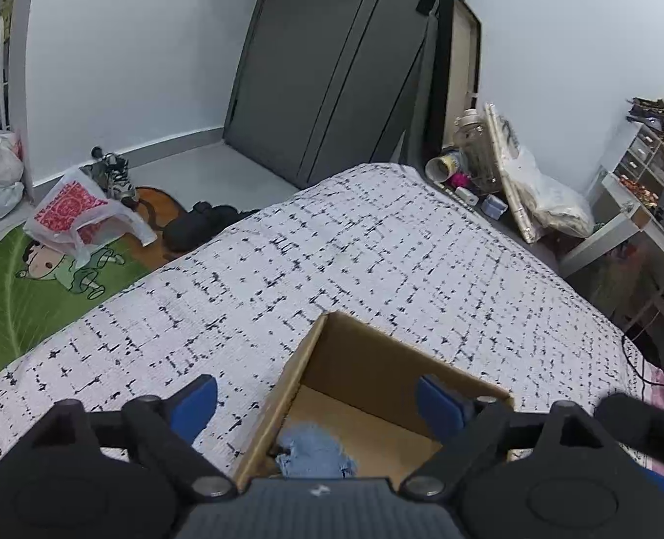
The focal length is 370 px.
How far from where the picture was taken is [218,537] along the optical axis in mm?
43

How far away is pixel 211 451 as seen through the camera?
23.4 centimetres

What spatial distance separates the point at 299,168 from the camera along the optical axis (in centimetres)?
146.2

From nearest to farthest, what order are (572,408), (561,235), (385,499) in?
1. (385,499)
2. (572,408)
3. (561,235)

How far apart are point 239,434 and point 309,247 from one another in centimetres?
23.8

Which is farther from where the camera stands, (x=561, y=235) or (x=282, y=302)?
(x=561, y=235)

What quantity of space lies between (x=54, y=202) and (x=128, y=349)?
86.9 centimetres

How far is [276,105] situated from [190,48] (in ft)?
1.44

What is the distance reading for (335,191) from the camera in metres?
0.55

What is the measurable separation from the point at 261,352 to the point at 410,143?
64.1cm

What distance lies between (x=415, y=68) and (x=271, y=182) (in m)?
0.74

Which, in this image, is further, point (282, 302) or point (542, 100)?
point (542, 100)

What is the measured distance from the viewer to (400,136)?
119.4cm

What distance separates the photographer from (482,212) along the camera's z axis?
31.71 inches

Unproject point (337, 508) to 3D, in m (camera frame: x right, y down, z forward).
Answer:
(0.001, 0.040, 0.052)

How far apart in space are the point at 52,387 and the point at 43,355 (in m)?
0.03

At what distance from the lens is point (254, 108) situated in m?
1.45

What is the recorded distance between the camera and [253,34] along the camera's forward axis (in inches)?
50.52

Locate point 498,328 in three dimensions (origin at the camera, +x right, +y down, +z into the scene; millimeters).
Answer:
(223, 75, 446)

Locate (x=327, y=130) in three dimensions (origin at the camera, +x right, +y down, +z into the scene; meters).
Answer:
(-0.015, -0.535, 1.326)

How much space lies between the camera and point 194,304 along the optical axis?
1.038 feet

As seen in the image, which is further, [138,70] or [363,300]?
[138,70]

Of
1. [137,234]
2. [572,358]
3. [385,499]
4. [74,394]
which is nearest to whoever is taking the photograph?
[385,499]
